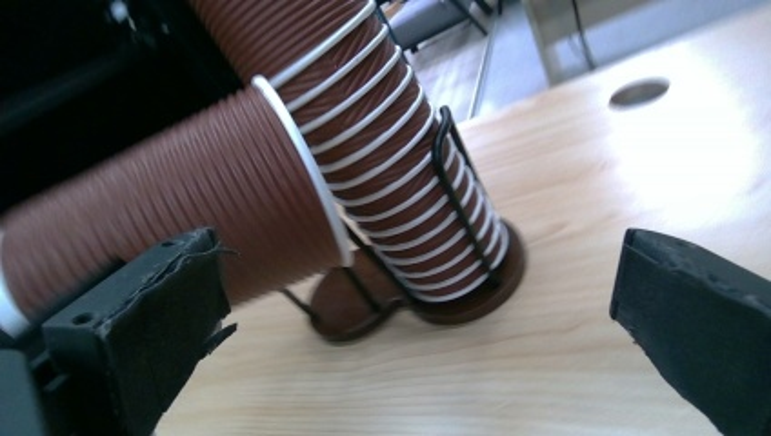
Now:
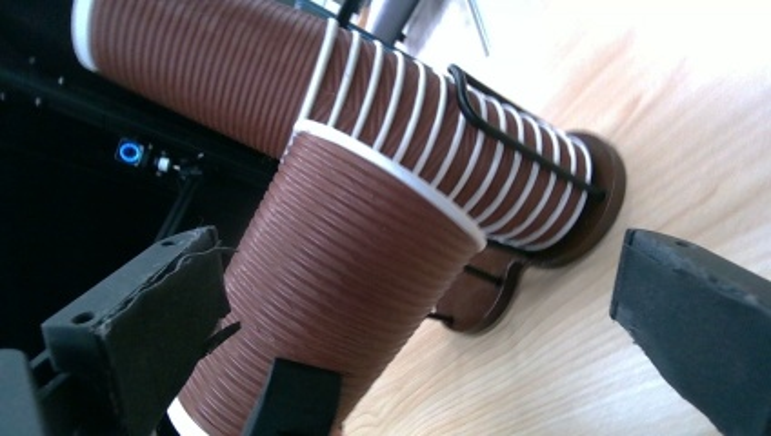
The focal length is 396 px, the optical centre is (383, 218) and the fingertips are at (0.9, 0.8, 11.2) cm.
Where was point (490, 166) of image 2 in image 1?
[425, 210]
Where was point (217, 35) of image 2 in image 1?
out of view
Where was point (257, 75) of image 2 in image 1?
[277, 2]
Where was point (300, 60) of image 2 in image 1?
[324, 18]
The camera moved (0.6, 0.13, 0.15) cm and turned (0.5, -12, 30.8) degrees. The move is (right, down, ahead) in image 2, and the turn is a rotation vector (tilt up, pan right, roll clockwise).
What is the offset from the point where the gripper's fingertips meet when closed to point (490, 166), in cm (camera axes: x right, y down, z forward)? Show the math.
Same point in image 1: (425, 210)
Lens distortion: small
Without the rotation = (425, 210) rotated by (-0.5, 12, -30.8) degrees = (498, 169)
Disparity in x = 498 - 490 = 8 px, too small to triangulate
Depth by eye ~ 23.0 cm
Right of the camera = (x - centre x) * depth / focal length = (490 - 383) * 23.0 / 396 = 6.2 cm
Down from the camera = (y - centre y) * depth / focal length = (166 - 218) * 23.0 / 396 = -3.0 cm
From the fingertips = (right, down, depth) - fingertips = (6.2, -3.0, 23.0) - (0.9, 0.8, 11.2) = (5.3, -3.8, 11.8) cm
Would closing now pinch that exact spot? no
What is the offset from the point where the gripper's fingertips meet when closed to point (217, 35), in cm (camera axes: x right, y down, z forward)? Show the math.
Same point in image 1: out of view, so can't triangulate
Depth by eye ~ 18.9 cm
Right of the camera = (x - centre x) * depth / focal length = (217 - 383) * 18.9 / 396 = -7.9 cm
Down from the camera = (y - centre y) * depth / focal length = (35 - 218) * 18.9 / 396 = -8.7 cm
From the fingertips = (right, down, depth) - fingertips = (-7.9, -8.7, 18.9) - (0.9, 0.8, 11.2) = (-8.8, -9.5, 7.7) cm
Would closing now pinch that exact spot? no
